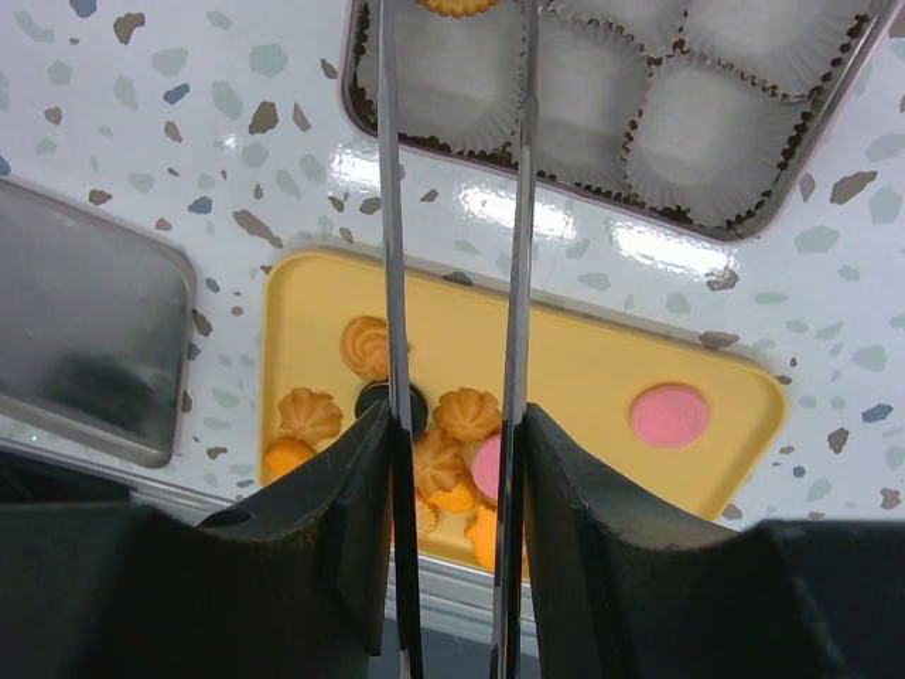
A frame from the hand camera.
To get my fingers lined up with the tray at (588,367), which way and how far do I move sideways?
right: 7.4 cm

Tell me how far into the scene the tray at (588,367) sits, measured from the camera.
32.6 cm

